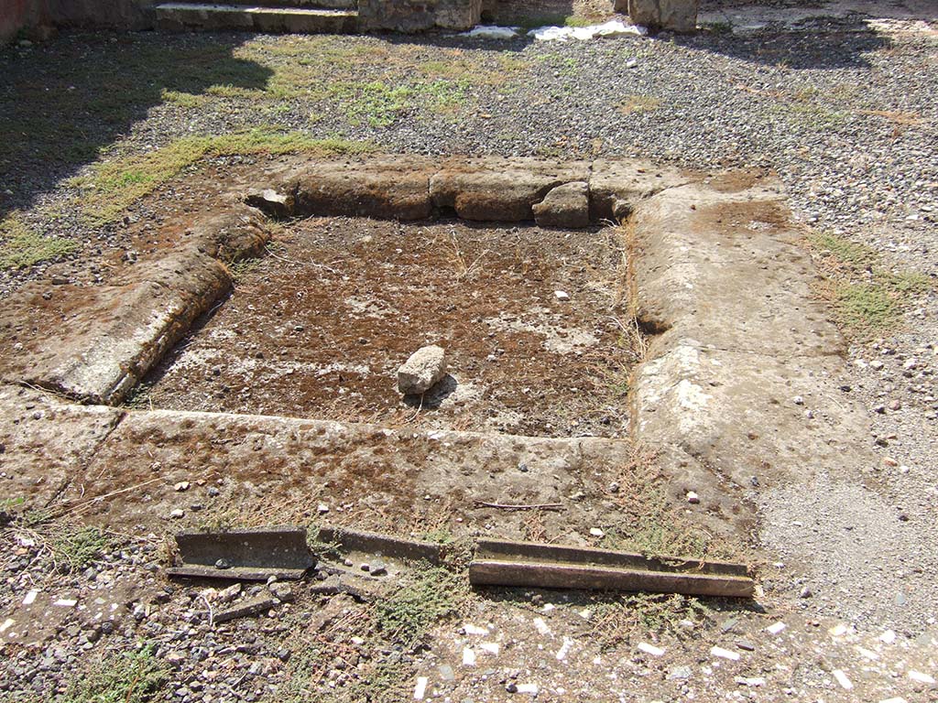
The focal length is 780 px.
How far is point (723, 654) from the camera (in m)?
2.910
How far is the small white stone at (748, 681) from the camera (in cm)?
279.7
